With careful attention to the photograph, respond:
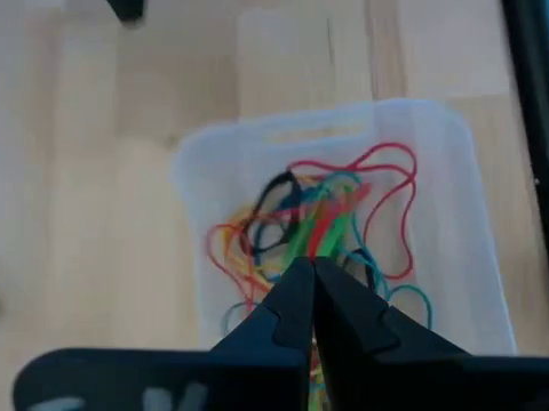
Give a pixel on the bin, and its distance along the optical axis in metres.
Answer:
[468,171], 0.244 metres

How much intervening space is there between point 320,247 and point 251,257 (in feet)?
0.139

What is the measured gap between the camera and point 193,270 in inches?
9.65

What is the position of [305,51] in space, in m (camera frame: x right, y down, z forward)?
(0.023, -0.112, 0.271)

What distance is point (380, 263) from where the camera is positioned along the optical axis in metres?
0.234

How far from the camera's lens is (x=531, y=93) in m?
0.249

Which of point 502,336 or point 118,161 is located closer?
point 502,336

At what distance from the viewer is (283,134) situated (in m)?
0.259

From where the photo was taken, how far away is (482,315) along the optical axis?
22.4 cm

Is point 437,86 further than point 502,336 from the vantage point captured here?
Yes

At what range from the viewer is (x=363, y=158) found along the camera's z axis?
23.0 centimetres

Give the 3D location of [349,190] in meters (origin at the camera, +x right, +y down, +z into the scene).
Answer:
(0.047, -0.010, 0.236)

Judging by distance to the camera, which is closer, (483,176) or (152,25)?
(483,176)

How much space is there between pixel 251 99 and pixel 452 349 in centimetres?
23.5

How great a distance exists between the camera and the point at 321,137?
257 mm

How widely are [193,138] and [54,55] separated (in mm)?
140

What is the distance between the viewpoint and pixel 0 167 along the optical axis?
27.3cm

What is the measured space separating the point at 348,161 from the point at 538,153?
4.75 inches
